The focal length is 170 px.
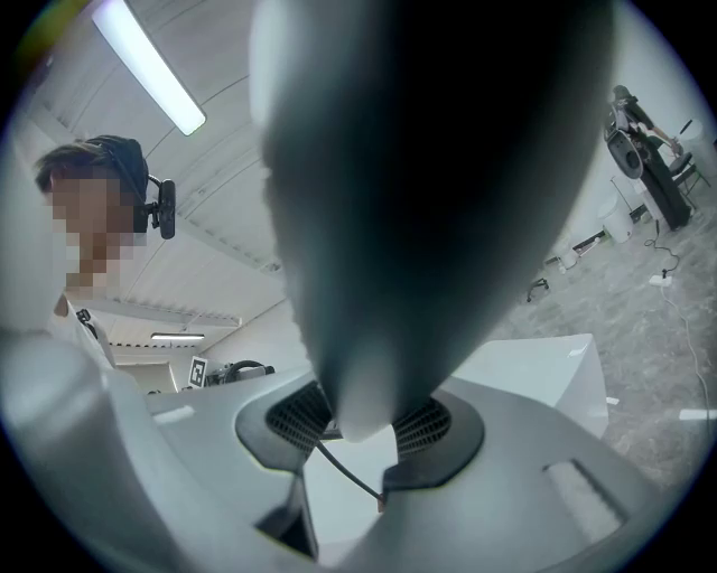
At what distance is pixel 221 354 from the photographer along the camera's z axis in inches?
142.32

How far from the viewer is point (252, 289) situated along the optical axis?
303.6cm

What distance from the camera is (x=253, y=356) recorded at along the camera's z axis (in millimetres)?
3559

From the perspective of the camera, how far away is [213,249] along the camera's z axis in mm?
1568

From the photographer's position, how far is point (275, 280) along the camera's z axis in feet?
9.85

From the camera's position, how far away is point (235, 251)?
1999mm

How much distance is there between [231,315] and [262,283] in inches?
53.57

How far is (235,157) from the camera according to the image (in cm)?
110.5

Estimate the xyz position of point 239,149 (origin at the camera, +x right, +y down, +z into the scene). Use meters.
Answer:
(-1.103, -1.188, 1.064)

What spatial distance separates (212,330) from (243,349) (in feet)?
3.04

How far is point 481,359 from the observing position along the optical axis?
950 mm

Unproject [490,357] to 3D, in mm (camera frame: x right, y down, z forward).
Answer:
(837, 497, 905)

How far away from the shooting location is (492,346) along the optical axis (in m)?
0.95

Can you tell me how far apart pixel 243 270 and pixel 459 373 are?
312.1 centimetres

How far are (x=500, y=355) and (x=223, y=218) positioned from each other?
280.6 centimetres

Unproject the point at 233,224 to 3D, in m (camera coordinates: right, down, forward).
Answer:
(-1.562, -0.702, 1.687)
